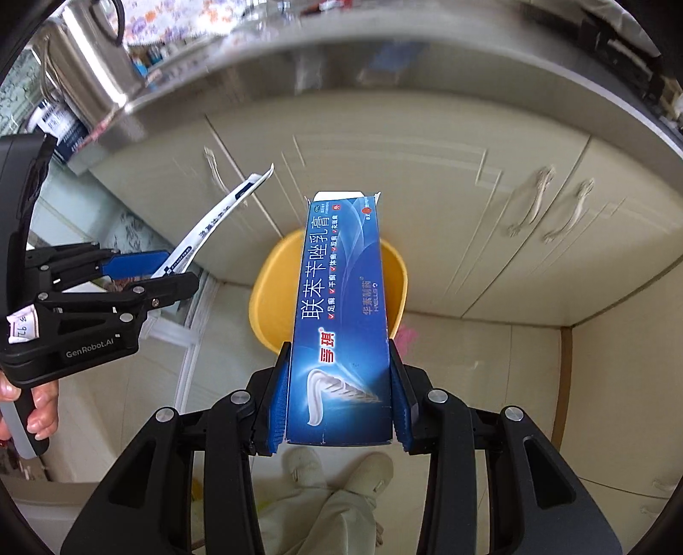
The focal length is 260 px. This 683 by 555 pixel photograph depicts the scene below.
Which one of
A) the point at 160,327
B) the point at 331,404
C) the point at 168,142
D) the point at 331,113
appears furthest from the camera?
the point at 160,327

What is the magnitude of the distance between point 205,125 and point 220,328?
808mm

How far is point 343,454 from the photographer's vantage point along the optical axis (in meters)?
0.68

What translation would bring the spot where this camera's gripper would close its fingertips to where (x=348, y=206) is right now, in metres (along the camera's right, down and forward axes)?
(0.003, -0.078, 0.012)

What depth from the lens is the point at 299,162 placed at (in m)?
0.30

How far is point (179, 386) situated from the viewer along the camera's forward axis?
0.84 meters

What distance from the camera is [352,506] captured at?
47.4 centimetres

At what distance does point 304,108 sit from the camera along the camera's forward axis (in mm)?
220

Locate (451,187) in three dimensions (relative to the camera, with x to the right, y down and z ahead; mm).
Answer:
(130, -110, 277)

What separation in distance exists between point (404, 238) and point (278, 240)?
0.843 ft

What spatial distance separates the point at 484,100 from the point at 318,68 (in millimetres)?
142

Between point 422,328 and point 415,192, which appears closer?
point 415,192

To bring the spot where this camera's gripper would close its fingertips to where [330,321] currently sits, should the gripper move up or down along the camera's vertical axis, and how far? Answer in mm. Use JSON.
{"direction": "up", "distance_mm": 20}

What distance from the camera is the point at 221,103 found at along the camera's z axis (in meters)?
0.20

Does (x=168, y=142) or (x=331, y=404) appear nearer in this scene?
(x=331, y=404)

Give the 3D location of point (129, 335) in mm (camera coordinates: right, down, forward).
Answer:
(-92, 24, 85)

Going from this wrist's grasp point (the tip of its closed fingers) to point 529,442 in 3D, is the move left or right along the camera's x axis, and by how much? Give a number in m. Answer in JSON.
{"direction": "right", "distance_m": 0.050}

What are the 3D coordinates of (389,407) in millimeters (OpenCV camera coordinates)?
(17, 45, 84)

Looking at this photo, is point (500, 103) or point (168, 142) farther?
point (168, 142)

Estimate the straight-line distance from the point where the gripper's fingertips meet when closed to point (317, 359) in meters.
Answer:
0.04

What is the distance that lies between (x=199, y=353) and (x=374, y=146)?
3.172ft

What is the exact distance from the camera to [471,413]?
66 mm

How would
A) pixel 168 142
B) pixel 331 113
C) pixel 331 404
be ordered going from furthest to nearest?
pixel 168 142, pixel 331 113, pixel 331 404

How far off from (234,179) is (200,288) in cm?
71.0

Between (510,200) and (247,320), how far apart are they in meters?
0.88

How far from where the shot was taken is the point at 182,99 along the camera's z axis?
7.59 inches

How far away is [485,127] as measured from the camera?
0.612 feet
